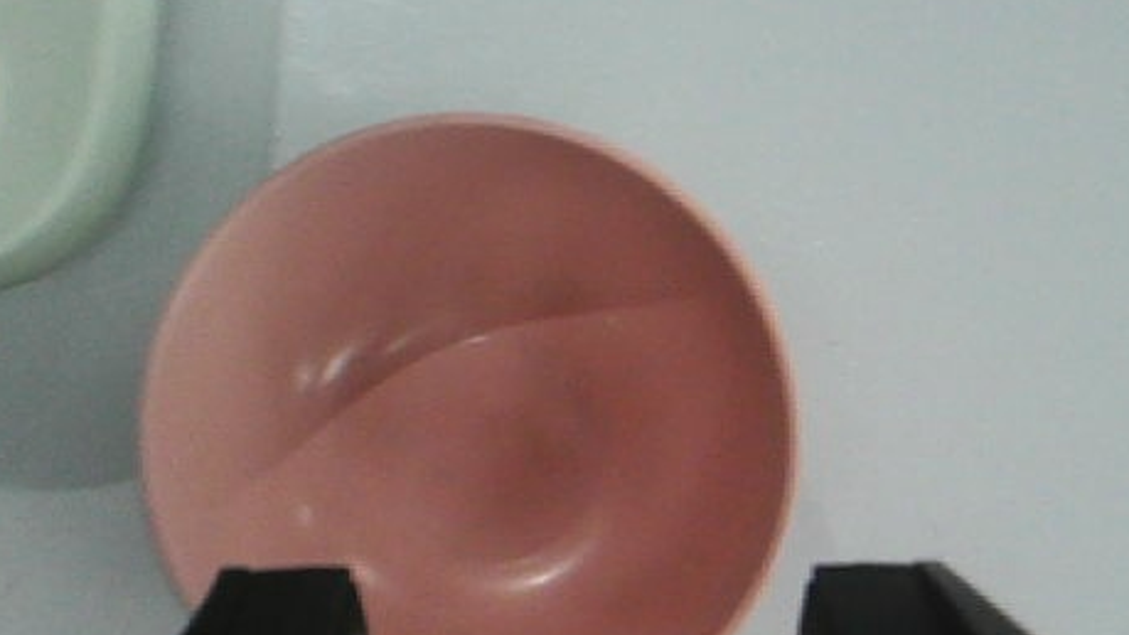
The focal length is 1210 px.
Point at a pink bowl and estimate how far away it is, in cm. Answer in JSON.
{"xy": [468, 370], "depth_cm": 29.2}
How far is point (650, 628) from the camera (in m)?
0.26
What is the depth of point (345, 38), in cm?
31.7
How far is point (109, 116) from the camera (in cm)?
26.7
